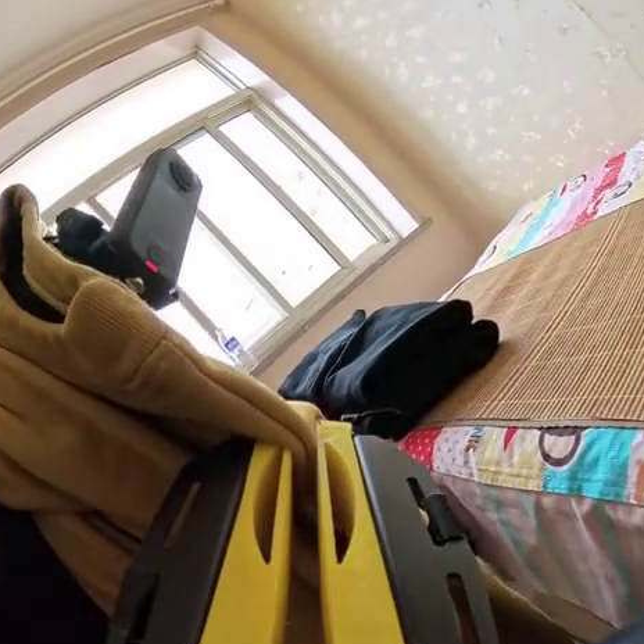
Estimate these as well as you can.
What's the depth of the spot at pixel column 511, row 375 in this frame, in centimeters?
63.4 cm
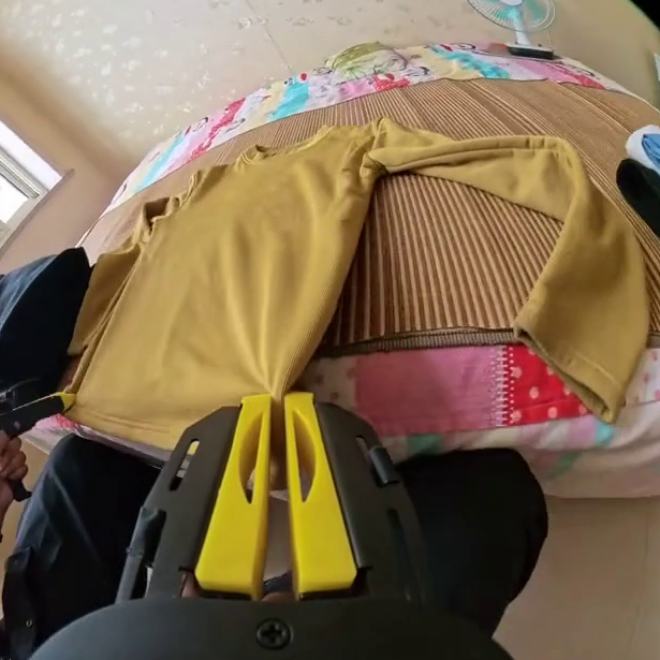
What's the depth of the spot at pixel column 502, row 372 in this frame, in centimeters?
21.9 cm
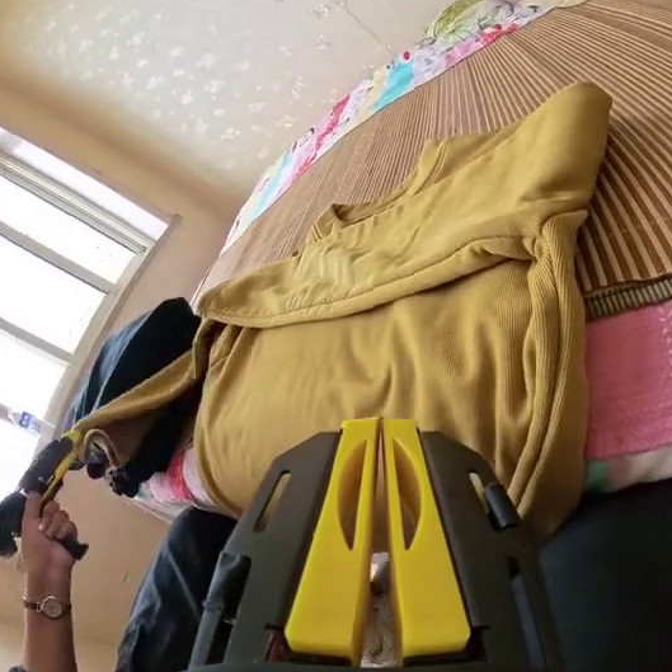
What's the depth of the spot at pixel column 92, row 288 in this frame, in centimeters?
186.0 cm
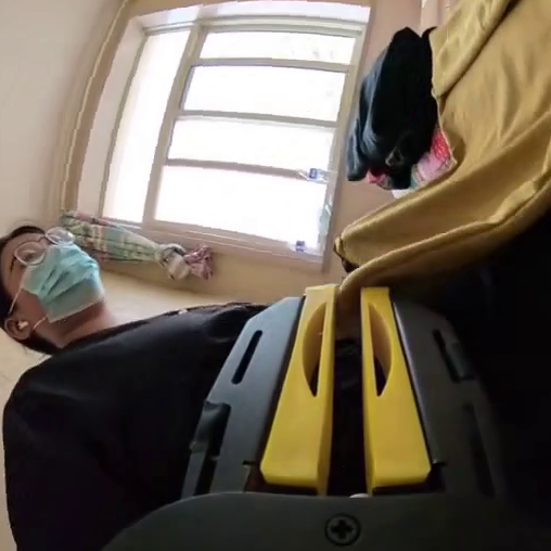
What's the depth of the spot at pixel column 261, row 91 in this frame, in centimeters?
214.5 cm
